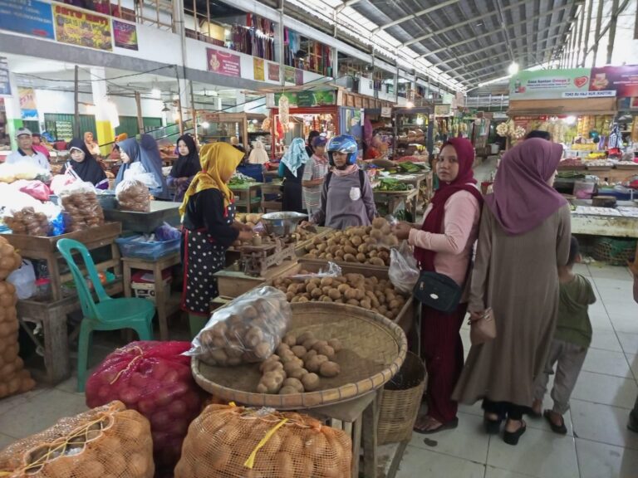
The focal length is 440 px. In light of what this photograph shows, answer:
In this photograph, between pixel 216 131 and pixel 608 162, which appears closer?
pixel 608 162

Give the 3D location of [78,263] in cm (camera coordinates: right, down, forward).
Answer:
(-200, 20, 367)

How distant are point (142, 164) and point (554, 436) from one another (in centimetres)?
533

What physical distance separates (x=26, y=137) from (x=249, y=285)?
550 centimetres

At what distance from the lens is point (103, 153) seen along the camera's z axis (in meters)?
11.7

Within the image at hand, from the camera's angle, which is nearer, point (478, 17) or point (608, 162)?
point (608, 162)

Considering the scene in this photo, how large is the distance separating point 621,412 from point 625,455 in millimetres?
446

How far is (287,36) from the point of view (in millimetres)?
14180

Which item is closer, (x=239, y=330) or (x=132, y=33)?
(x=239, y=330)

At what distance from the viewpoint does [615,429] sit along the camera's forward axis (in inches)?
103

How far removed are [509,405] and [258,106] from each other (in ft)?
41.4

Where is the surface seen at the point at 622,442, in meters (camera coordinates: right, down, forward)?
(1.72, 1.16, 2.50)

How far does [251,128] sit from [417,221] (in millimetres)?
6540

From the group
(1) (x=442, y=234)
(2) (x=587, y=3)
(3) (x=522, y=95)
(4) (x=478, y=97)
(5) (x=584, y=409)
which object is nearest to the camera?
(1) (x=442, y=234)

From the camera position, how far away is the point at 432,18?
52.4ft

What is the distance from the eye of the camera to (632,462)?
92.4 inches

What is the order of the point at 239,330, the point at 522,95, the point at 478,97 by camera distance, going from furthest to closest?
1. the point at 478,97
2. the point at 522,95
3. the point at 239,330

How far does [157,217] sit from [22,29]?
5367 mm

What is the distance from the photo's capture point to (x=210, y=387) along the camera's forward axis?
144 centimetres

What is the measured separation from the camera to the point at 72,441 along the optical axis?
1232 mm

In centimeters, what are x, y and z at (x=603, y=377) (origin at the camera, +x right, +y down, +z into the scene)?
(205, 100, 318)

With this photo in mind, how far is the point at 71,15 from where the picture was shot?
297 inches

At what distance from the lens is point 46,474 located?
1.11 meters
